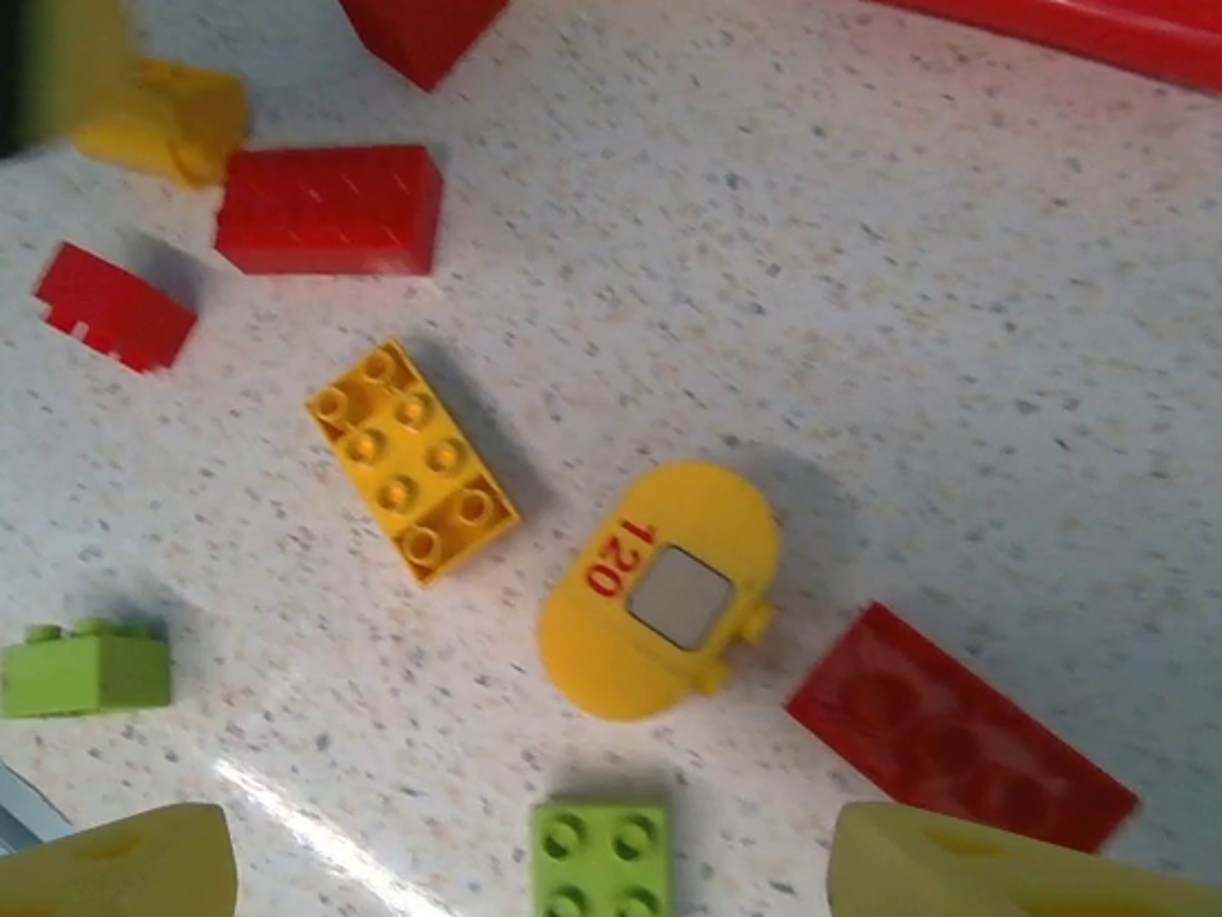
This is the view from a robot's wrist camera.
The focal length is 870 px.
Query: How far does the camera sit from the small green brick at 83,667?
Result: approximately 0.225 m
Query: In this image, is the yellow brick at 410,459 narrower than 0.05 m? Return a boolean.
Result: true
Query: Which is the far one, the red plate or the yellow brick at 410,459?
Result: the yellow brick
